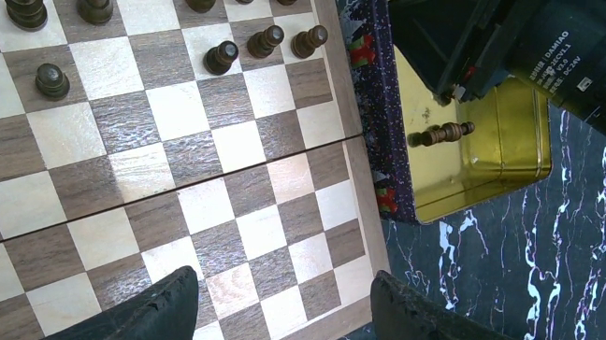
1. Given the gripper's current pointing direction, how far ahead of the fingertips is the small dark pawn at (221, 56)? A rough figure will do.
It's 5 in.
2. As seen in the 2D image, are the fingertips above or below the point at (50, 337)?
In the 2D image, the fingertips are above the point at (50, 337).
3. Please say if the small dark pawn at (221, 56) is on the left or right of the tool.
Looks like left.
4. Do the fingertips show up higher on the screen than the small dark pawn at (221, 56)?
No.
